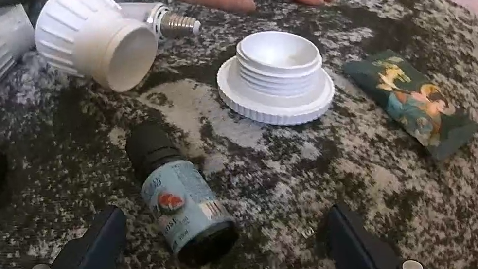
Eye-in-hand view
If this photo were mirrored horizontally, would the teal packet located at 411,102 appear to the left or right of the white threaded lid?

left

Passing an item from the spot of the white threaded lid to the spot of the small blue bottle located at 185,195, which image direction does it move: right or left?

left

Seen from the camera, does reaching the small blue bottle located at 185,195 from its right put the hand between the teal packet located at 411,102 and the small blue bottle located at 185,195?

yes

